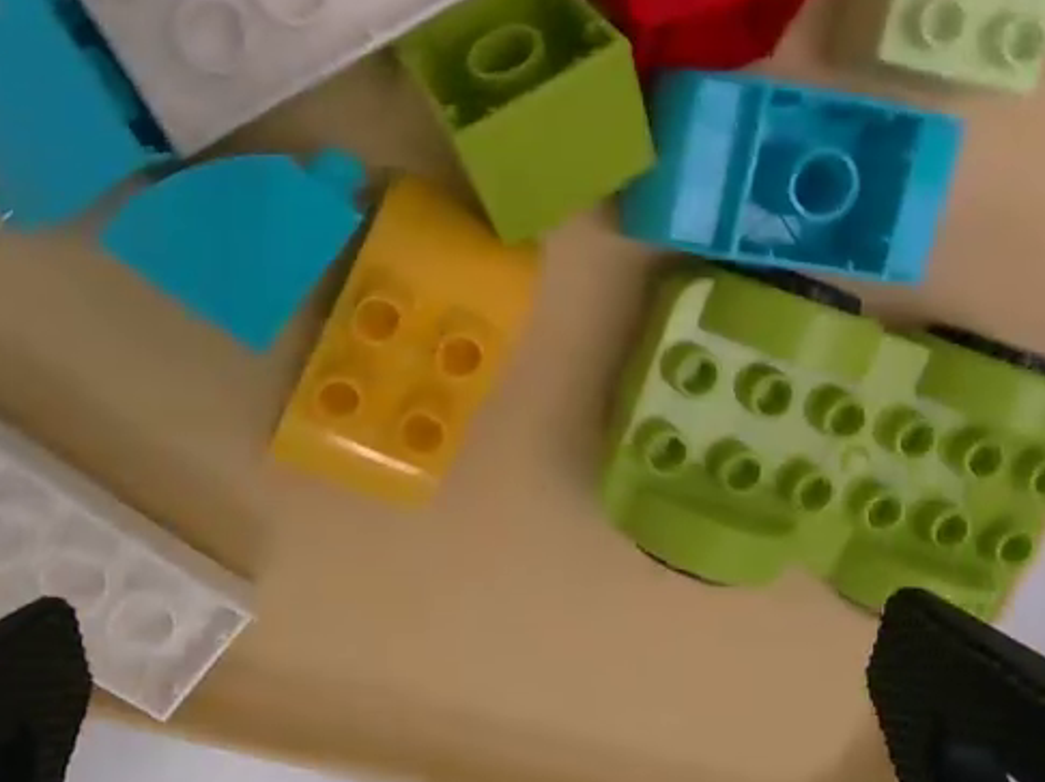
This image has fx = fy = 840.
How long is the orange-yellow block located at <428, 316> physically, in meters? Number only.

0.056

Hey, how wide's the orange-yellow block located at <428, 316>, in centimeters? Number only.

3.2

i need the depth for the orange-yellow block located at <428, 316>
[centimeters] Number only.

15.3

